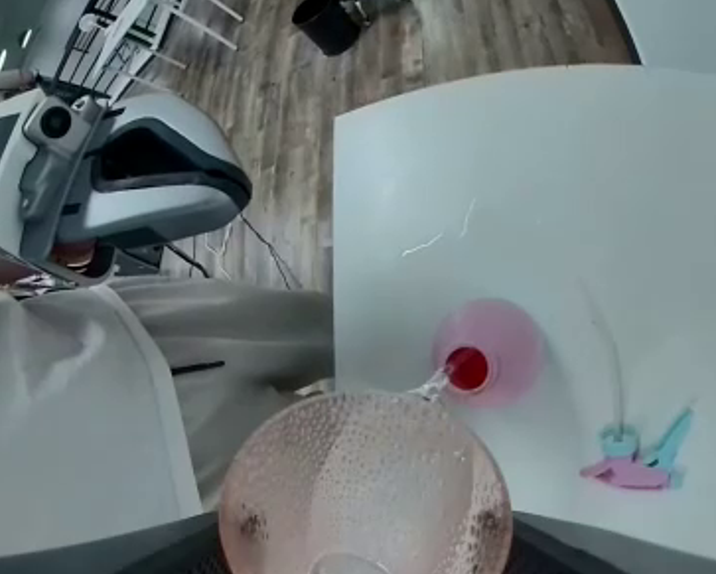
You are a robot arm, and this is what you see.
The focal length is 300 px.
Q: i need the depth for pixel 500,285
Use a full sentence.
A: The estimated depth of pixel 500,285 from the camera is 0.262 m.
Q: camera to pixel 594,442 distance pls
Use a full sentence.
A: The distance between the camera and pixel 594,442 comes out to 0.194 m.
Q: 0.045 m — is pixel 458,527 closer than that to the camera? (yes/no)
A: no
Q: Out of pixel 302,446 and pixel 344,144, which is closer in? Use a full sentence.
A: Of pixel 302,446 and pixel 344,144, the one in front from the camera's view is pixel 302,446.
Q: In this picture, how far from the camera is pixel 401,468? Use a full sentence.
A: The estimated depth of pixel 401,468 from the camera is 0.066 m.
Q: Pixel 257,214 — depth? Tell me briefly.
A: The image puts pixel 257,214 at a depth of 1.646 m.
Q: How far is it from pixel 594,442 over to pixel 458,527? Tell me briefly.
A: From pixel 594,442 to pixel 458,527 it is 0.239 m.
